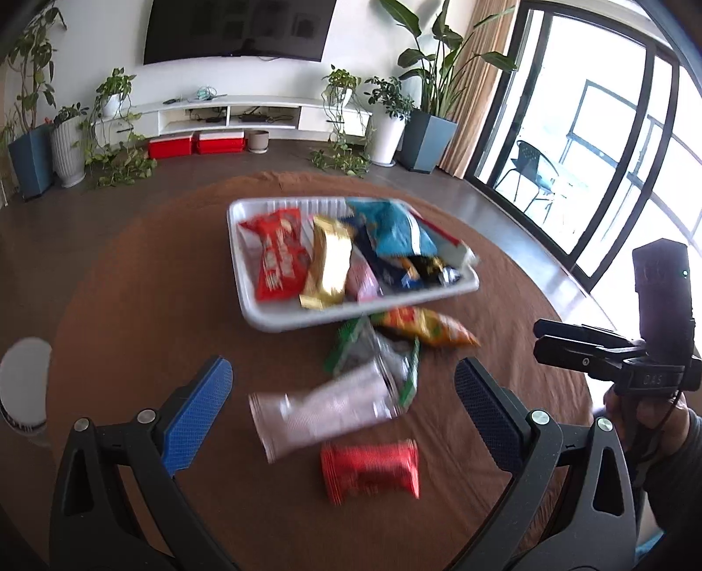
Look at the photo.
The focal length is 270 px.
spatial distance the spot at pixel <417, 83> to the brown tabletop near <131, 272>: 237.3 cm
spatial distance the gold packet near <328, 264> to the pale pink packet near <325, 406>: 12.6 cm
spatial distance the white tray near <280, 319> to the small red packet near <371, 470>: 13.6 cm
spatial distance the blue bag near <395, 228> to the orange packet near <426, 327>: 10.8 cm
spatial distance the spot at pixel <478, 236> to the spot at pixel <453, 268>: 22.4 cm
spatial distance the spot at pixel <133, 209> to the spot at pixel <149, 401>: 137.0 cm
